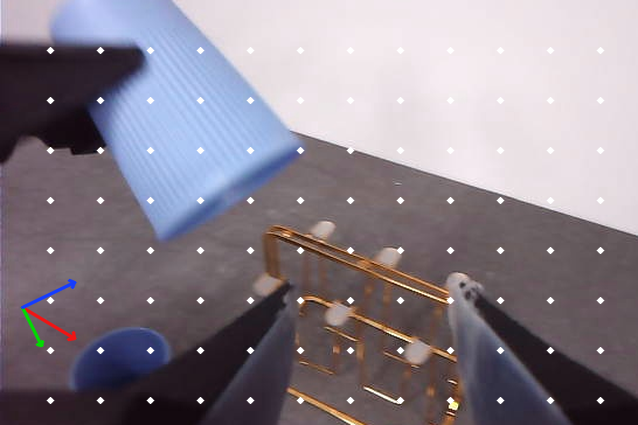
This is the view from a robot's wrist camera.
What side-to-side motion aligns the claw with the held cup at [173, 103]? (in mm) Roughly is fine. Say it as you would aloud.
Left: eighty-eight millimetres

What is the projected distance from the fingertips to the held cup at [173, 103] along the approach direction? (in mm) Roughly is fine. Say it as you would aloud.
One hundred fifteen millimetres

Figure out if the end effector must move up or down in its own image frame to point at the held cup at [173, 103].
Up

